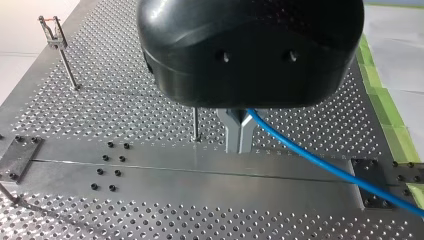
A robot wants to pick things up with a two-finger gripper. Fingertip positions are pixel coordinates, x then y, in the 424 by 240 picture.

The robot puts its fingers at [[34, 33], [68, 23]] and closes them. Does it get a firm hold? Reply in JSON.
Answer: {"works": true}

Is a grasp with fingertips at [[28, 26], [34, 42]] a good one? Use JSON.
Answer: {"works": false, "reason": "misses"}

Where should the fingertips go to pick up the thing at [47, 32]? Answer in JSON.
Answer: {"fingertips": [[31, 33], [72, 24]]}

